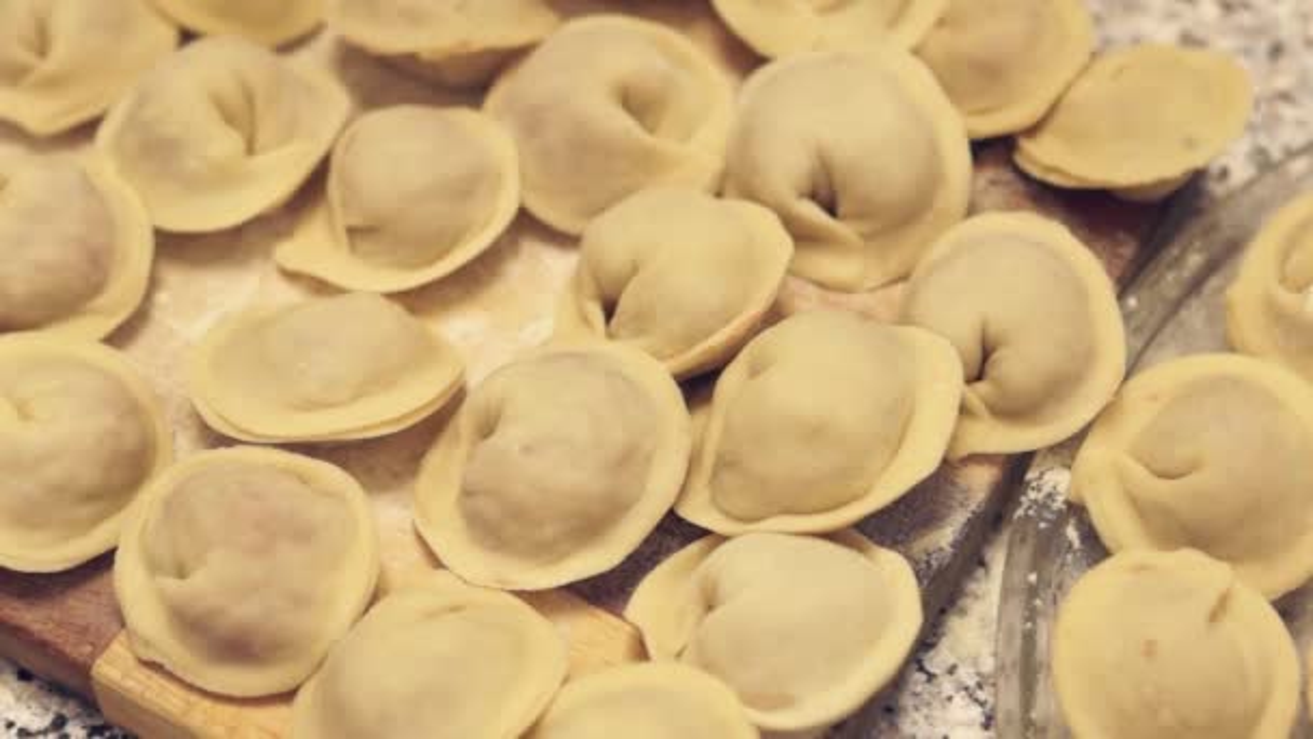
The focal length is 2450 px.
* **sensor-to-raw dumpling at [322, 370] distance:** 37.9 cm
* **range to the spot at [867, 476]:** 36.6 cm
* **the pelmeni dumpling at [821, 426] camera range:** 36.2 cm
